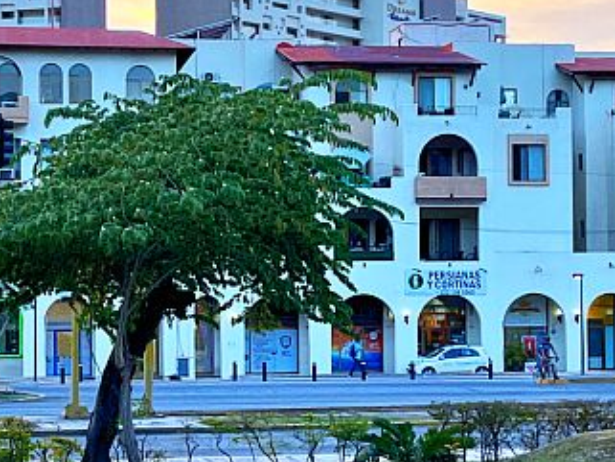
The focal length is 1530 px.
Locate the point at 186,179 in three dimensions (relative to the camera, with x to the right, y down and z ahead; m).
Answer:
(-1.45, -0.62, 18.40)

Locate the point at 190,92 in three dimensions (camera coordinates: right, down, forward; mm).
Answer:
(-1660, -1960, 21685)

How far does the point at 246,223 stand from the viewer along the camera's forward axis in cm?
1889

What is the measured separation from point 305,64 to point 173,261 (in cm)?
4759

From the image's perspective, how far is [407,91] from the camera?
65.9 meters

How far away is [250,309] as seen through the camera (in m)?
22.7

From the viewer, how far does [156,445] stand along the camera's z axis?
91.3 ft

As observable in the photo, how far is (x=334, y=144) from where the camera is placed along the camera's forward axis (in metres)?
21.3

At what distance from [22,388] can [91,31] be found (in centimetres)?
1748

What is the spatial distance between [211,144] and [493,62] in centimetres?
5143

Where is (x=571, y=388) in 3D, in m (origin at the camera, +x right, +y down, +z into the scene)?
(8.94, 5.31, 51.80)

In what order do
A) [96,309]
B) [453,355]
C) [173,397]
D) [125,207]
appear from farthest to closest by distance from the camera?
1. [453,355]
2. [173,397]
3. [96,309]
4. [125,207]

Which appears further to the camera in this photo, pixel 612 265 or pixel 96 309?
pixel 612 265

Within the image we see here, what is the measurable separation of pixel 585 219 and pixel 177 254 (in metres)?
52.9

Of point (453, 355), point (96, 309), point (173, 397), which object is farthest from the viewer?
point (453, 355)

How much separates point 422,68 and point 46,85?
52.9 ft

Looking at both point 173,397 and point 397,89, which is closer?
point 173,397

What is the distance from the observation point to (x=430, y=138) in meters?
65.5

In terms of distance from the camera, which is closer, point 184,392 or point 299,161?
point 299,161

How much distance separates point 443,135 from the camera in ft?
215

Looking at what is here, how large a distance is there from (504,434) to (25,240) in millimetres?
9205

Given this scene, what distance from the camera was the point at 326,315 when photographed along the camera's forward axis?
2078 cm

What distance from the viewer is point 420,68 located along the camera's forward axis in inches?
2596
